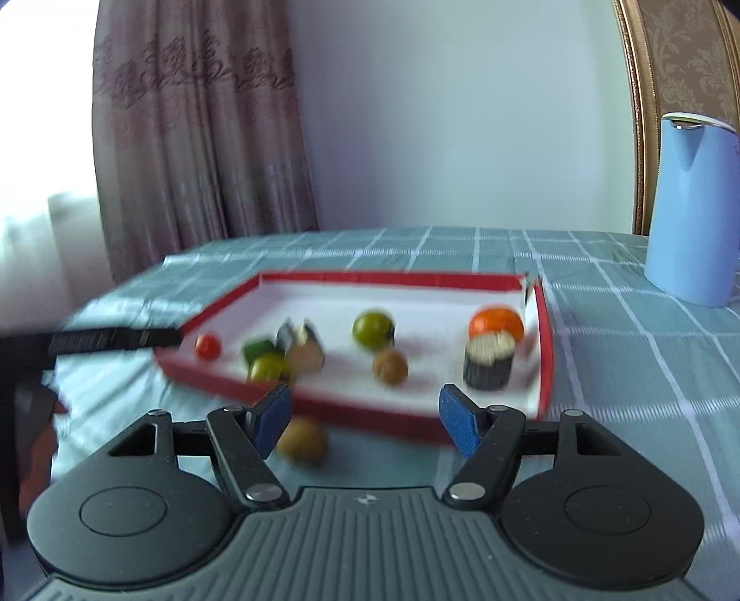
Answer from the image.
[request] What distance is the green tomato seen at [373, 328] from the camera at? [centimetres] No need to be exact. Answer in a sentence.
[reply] The green tomato seen at [373, 328] sits 28 centimetres from the camera.
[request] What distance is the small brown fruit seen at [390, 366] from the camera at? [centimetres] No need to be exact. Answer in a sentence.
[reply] The small brown fruit seen at [390, 366] sits 24 centimetres from the camera.
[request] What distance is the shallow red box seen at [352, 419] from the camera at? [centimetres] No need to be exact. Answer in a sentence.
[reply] The shallow red box seen at [352, 419] sits 20 centimetres from the camera.
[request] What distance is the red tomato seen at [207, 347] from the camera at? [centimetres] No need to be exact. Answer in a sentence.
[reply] The red tomato seen at [207, 347] sits 29 centimetres from the camera.
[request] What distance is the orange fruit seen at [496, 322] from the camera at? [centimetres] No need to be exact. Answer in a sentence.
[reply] The orange fruit seen at [496, 322] sits 25 centimetres from the camera.
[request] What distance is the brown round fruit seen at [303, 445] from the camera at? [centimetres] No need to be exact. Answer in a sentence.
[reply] The brown round fruit seen at [303, 445] sits 18 centimetres from the camera.
